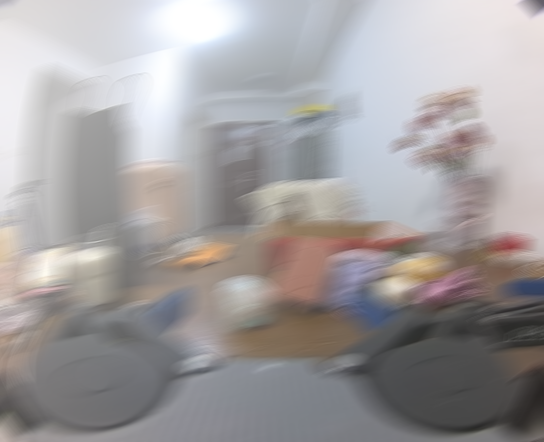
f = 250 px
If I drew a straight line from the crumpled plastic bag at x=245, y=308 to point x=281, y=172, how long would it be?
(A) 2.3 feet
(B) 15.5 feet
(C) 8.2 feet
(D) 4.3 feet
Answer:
B
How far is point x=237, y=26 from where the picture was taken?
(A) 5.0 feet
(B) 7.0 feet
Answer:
B
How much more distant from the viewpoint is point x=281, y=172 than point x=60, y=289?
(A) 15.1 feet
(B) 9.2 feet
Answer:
A
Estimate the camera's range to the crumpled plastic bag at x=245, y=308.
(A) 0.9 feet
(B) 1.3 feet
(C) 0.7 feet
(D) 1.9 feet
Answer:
A
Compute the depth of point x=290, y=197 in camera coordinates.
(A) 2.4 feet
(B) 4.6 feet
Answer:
B
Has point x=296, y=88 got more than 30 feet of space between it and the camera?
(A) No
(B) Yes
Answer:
A
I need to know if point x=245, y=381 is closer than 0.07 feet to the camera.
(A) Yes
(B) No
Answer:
B
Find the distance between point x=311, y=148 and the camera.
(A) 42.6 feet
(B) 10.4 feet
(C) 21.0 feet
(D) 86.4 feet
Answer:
B
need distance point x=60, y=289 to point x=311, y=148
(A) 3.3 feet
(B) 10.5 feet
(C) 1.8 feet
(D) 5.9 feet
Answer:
B
